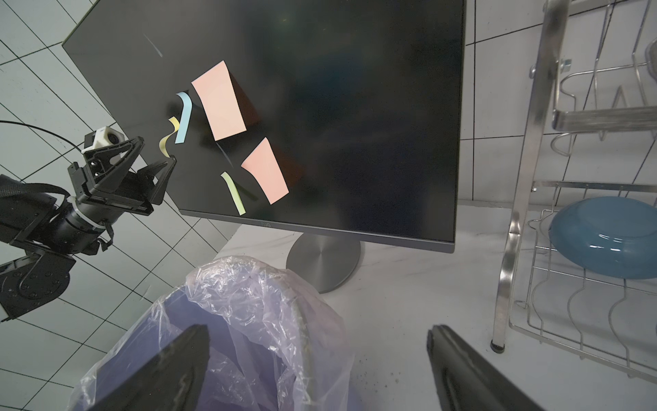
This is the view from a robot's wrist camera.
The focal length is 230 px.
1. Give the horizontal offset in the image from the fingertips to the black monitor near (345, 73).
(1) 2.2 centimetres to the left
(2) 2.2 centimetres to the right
(2)
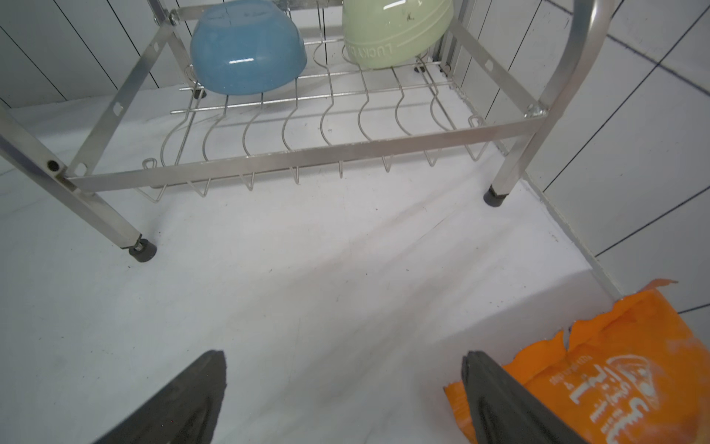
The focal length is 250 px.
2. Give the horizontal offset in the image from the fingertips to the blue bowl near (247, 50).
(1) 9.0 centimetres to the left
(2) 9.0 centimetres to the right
(1)
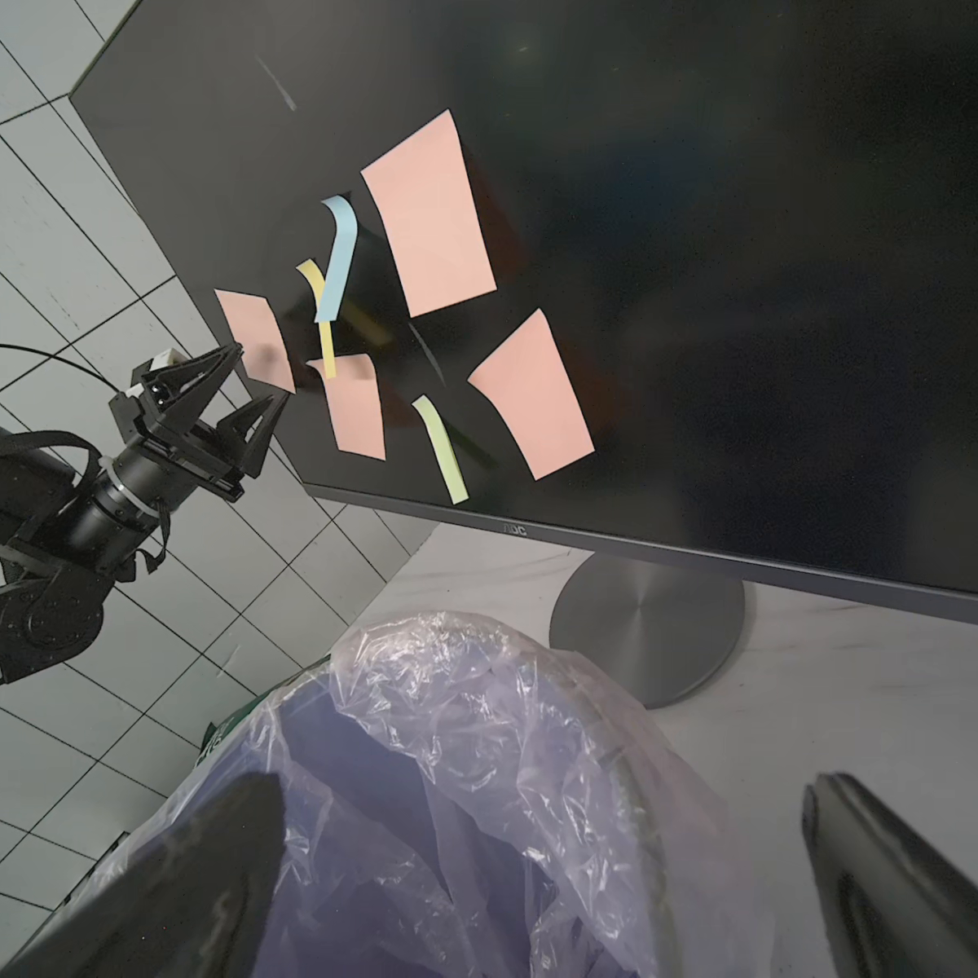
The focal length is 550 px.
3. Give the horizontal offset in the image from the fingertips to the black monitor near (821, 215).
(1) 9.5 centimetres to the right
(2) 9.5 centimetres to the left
(1)
